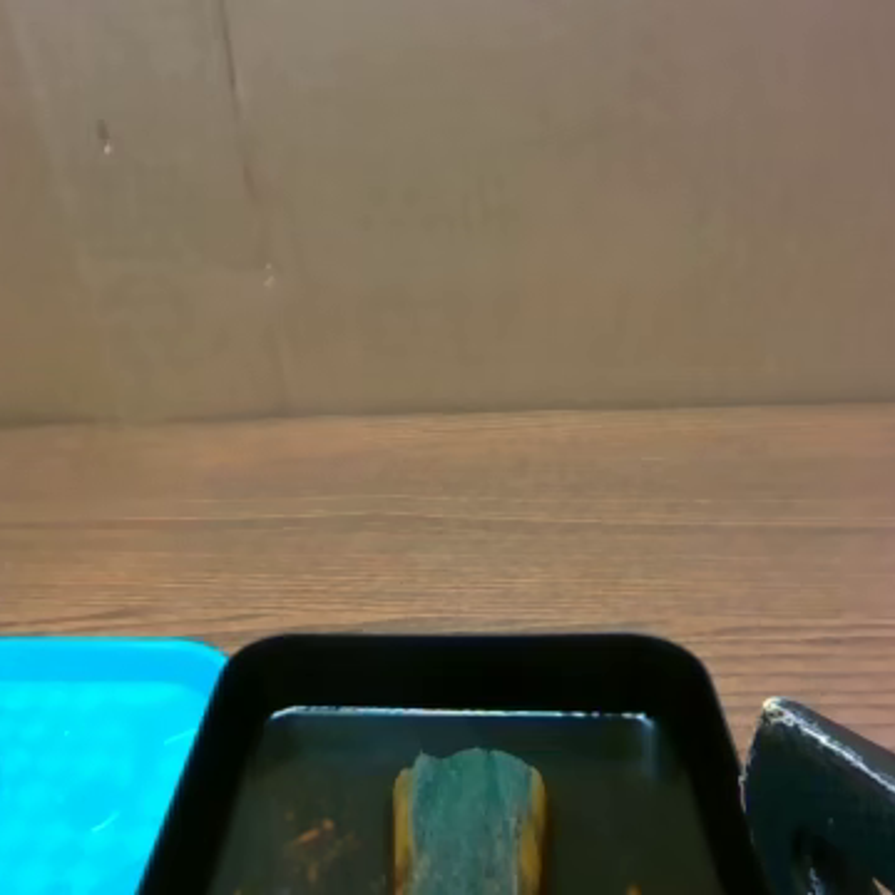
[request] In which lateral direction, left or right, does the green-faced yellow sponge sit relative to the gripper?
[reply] Right
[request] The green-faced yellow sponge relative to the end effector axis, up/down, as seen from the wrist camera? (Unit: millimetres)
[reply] 155mm down
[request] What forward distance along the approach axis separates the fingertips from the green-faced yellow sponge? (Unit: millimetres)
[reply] 131mm
